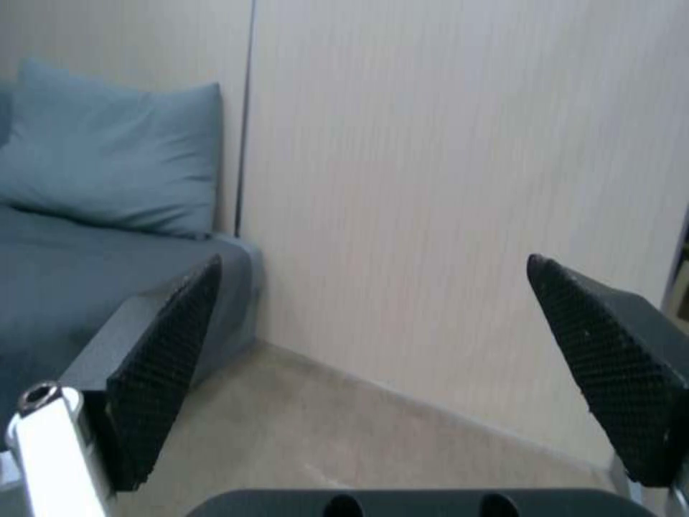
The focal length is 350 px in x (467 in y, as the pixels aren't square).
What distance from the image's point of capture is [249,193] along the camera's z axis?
1306 millimetres

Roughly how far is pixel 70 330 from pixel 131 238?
1.577 feet

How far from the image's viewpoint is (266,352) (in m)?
1.303

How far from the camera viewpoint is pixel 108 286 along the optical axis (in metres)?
0.744

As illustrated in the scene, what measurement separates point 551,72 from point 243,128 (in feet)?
3.223

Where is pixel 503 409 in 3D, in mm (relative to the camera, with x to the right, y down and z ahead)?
(508, 361, 1112)

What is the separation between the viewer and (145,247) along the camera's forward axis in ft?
3.269

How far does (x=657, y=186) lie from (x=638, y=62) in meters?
0.238

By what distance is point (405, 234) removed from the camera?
1.131 metres

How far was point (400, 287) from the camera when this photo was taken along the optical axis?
1.165 meters

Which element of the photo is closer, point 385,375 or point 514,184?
point 514,184

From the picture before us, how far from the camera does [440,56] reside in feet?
3.323

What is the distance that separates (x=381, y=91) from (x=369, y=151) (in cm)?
14.2

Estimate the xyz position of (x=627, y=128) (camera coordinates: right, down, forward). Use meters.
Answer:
(0.727, -0.250, 0.888)

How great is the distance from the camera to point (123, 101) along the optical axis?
118.3 centimetres

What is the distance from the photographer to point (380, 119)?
110.1 cm

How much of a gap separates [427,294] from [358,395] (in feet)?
1.121

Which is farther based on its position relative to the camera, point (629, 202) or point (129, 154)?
point (129, 154)

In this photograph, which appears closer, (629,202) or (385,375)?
(629,202)

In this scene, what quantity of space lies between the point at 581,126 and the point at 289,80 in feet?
2.883

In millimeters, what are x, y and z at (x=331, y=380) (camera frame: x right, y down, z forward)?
(-44, 318, 1224)
